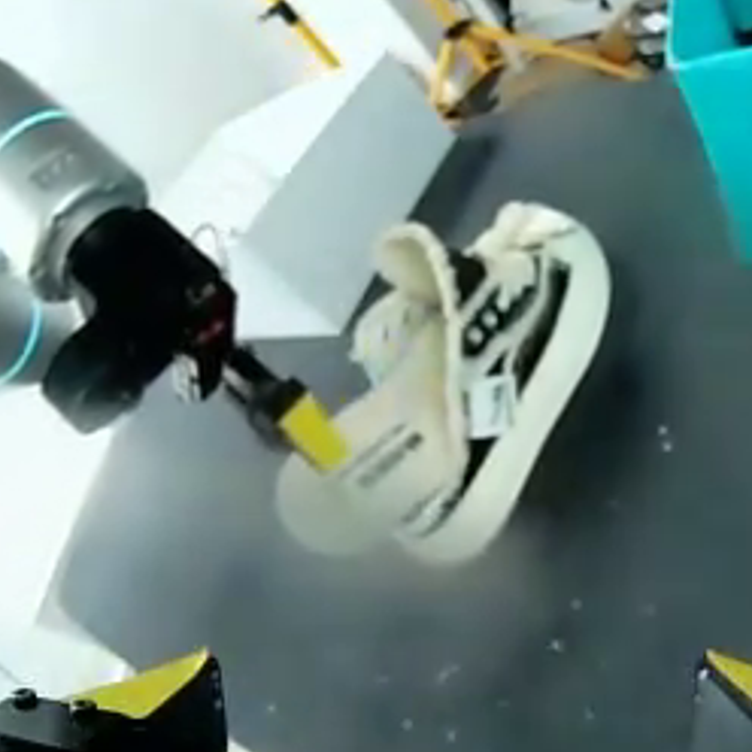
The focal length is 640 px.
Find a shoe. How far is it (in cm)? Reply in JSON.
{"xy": [477, 347], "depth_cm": 36.0}
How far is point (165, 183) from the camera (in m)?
1.623
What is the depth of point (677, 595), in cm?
30.8
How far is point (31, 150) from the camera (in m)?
0.276
